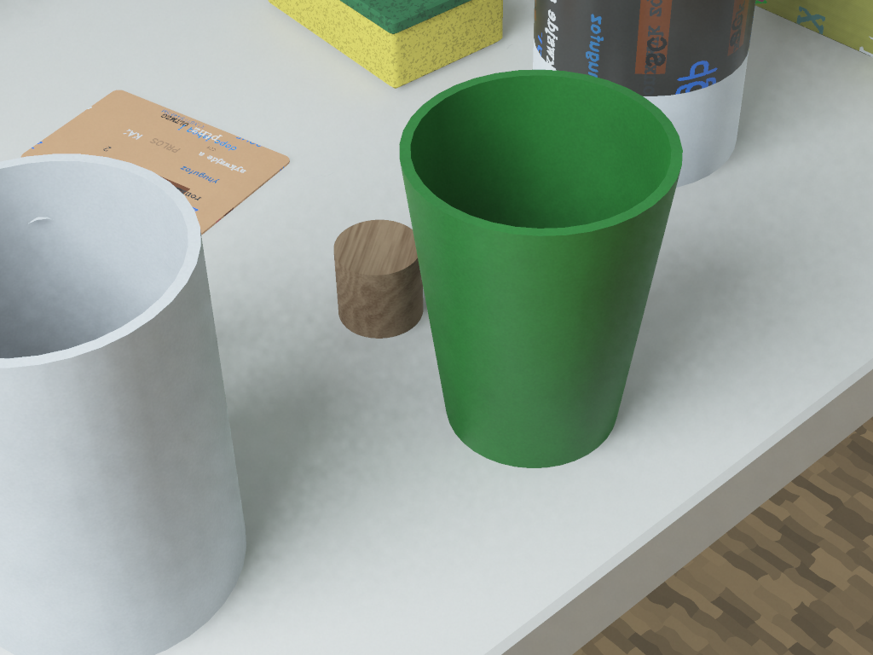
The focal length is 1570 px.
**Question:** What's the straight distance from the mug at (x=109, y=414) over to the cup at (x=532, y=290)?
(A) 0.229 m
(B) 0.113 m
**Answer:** (B)

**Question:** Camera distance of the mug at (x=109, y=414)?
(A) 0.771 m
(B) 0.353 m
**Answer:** (B)

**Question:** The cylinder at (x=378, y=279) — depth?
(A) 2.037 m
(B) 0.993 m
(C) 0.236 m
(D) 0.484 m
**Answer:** (D)

